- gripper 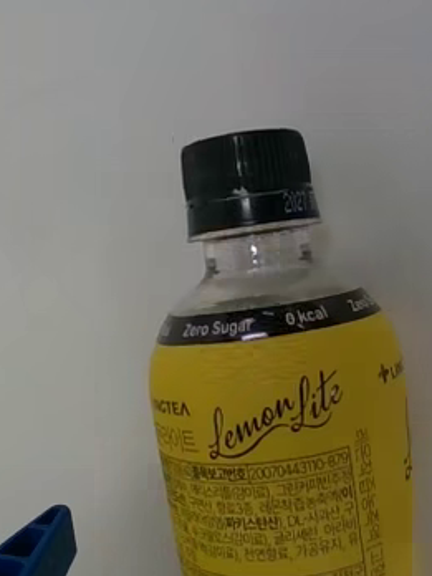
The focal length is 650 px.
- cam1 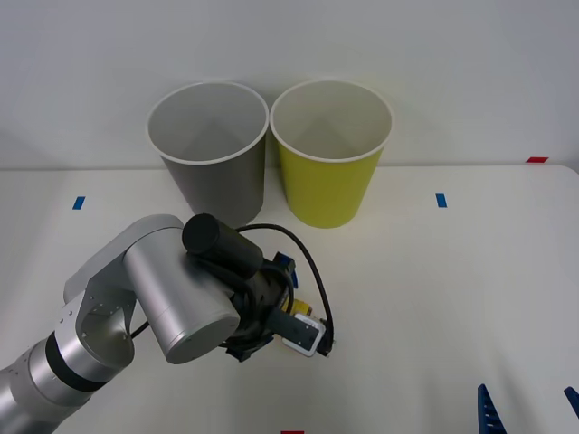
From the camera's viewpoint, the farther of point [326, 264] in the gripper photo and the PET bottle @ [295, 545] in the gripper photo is point [326, 264] in the gripper photo.
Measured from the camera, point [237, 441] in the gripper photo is 13.4 centimeters away.
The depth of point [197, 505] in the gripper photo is 14.2 centimeters.
